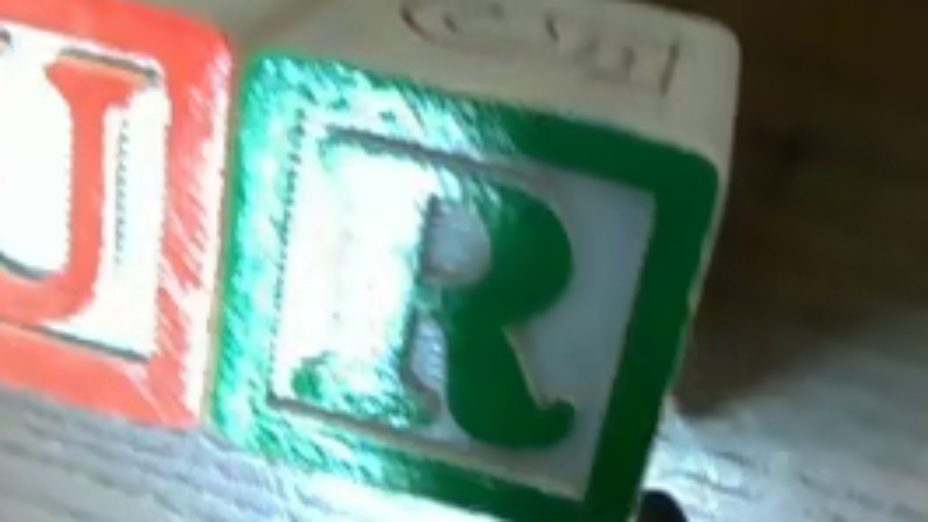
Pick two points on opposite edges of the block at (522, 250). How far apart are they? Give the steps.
Real span ≈ 2.9 cm
Edge pixels: (234, 185), (695, 290)
Span in pixels = sqrt((695 - 234)^2 + (290 - 185)^2) = 473 px
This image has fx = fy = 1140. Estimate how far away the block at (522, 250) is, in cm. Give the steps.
Distance = focal length * real span / span in pixels = 1140 * 2.9 / 473 = 7.0 cm
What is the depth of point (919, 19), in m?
0.090
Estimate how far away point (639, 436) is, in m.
0.072
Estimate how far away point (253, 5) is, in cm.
7.2
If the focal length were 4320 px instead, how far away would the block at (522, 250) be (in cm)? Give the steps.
Distance = focal length * real span / span in pixels = 4320 * 2.9 / 473 = 26.5 cm
